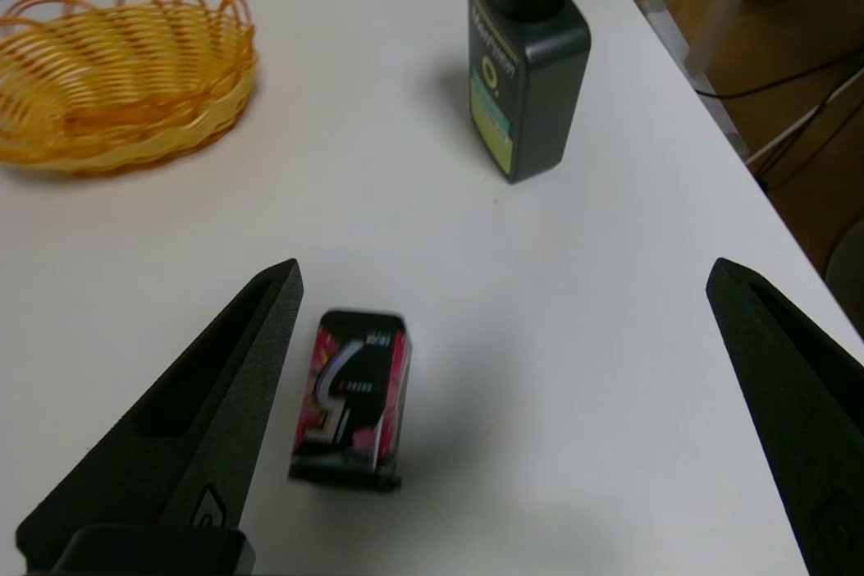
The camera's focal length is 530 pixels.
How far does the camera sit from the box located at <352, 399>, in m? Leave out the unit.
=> 0.225
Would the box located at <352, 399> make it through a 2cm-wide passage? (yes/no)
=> no
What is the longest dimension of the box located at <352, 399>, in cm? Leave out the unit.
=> 7.5
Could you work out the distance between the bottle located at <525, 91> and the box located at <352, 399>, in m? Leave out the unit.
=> 0.154
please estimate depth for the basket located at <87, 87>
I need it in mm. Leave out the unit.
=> 327
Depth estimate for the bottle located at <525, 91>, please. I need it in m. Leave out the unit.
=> 0.237
